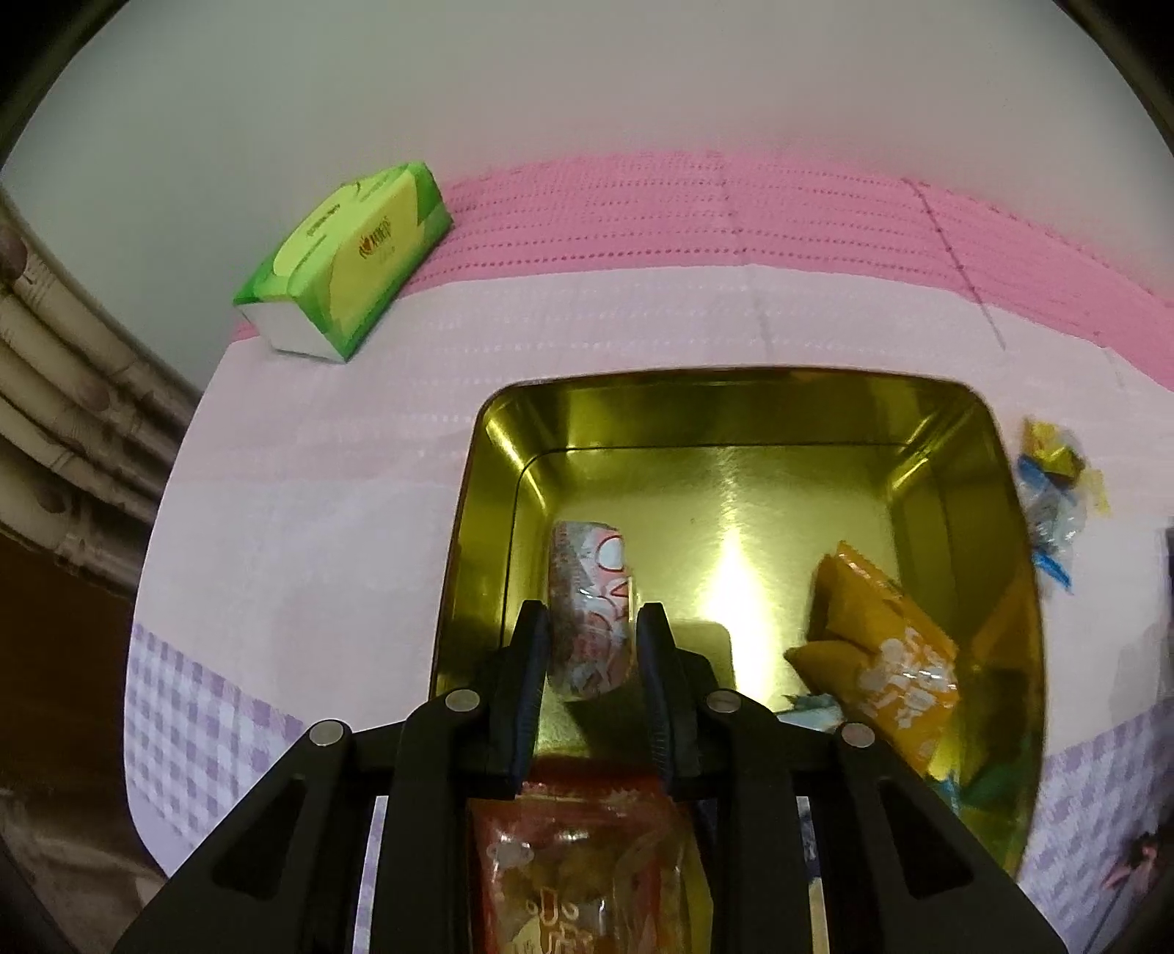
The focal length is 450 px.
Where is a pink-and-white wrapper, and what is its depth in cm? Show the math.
Position in the image: (593, 654)
Edge pixels: (591, 522), (591, 697)
Span in pixels = 697 - 522 = 175 px
Actual span ~ 5.1 cm
Depth = focal length * actual span / span in pixels = 450 * 5.1 / 175 = 13.1 cm
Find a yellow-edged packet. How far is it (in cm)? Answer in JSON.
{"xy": [878, 654], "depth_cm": 9.9}
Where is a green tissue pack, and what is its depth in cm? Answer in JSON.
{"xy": [328, 282], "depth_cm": 20.0}
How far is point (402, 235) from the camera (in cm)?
23.6
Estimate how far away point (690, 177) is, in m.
0.25
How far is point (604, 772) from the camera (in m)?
0.13
